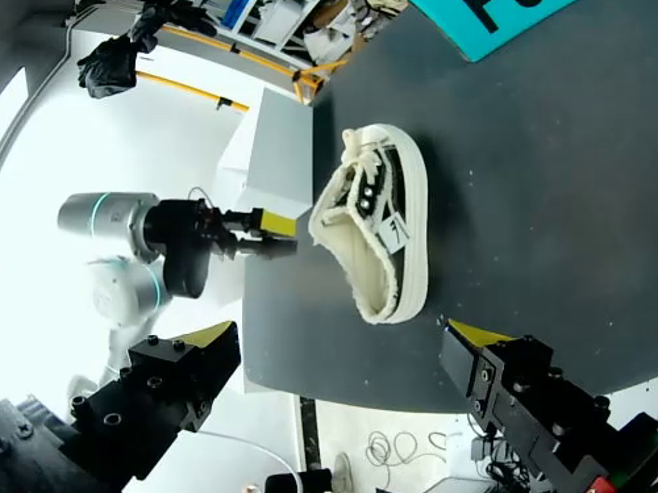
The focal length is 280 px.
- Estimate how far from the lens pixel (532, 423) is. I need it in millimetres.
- approximately 40 millimetres
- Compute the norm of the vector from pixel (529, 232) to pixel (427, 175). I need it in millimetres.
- approximately 151 millimetres
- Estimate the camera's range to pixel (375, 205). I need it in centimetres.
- approximately 29 centimetres
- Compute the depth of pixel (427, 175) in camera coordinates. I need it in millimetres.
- approximately 320 millimetres
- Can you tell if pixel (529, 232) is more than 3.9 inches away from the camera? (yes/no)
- yes
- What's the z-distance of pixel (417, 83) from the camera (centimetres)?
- approximately 35 centimetres
